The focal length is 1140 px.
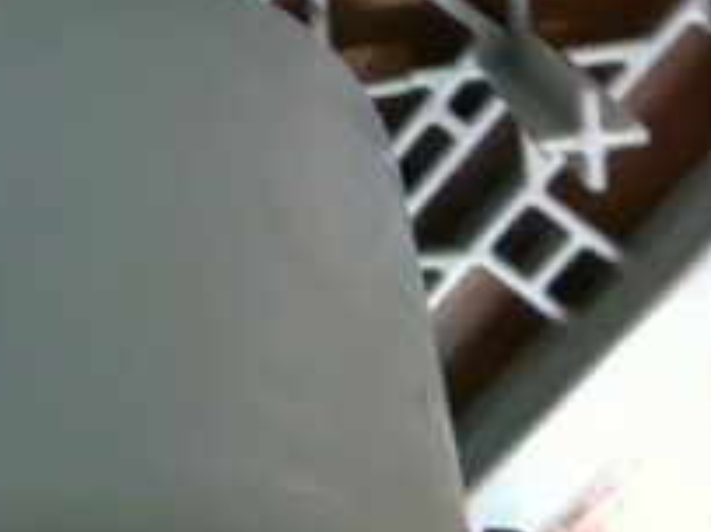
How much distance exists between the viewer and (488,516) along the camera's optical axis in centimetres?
23.9

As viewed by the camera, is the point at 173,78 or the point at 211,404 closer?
the point at 211,404

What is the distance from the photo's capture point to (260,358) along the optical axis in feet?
0.269

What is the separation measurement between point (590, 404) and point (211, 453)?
0.166m

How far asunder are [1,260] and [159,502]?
0.076 ft

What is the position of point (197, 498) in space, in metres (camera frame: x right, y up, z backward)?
(-0.010, -0.015, -0.072)

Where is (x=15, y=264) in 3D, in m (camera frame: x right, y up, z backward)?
(-0.025, 0.000, -0.082)

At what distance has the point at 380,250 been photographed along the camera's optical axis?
102 millimetres

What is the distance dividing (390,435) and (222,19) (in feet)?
0.151

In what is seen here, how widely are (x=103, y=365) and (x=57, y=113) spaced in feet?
0.091

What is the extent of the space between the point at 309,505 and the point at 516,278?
166 mm

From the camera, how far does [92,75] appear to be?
0.098 meters

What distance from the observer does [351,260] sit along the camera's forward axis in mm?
96

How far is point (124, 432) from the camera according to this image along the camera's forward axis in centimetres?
7.3

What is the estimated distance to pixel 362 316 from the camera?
0.304 feet

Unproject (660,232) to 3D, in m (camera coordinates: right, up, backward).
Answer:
(0.057, 0.007, -0.236)

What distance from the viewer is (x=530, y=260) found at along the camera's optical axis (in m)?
0.241

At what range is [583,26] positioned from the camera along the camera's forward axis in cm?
23.4

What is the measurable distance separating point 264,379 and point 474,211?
164 millimetres
